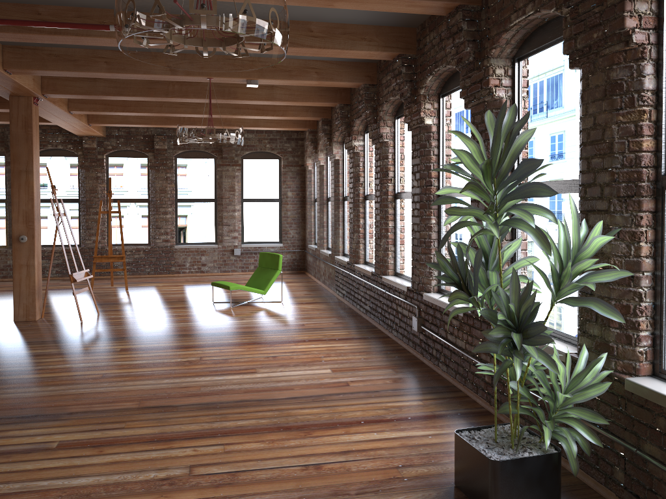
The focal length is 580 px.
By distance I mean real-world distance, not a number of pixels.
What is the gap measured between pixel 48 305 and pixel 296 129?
5.57 metres

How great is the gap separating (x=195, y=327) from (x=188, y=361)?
1.69 meters

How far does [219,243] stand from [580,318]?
10674mm

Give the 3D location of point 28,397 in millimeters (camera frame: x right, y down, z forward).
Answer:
(-2518, 1448, 4762)

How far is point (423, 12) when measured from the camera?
4.61m

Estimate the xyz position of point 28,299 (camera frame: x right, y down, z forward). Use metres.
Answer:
(-4.18, 1.06, 7.92)

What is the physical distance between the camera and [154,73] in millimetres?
6768

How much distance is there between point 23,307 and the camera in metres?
7.91

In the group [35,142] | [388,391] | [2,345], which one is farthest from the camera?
[35,142]

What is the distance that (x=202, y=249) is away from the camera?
13100 mm

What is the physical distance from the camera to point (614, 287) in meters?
3.07

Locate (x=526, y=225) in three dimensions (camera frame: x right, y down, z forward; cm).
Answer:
(93, 1, 278)

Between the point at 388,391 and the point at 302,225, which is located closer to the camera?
the point at 388,391

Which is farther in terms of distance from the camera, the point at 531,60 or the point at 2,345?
the point at 2,345

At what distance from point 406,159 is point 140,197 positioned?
26.2 feet

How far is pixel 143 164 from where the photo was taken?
13.0 metres

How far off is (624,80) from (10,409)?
4835mm

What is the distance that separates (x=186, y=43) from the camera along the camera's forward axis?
288cm

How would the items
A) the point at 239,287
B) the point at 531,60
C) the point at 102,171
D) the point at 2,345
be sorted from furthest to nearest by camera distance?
the point at 102,171 > the point at 239,287 > the point at 2,345 > the point at 531,60

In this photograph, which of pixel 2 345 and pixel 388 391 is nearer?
pixel 388 391

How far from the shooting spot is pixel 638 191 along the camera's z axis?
297 cm

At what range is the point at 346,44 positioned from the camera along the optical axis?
5726mm

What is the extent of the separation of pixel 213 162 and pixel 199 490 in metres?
10.7
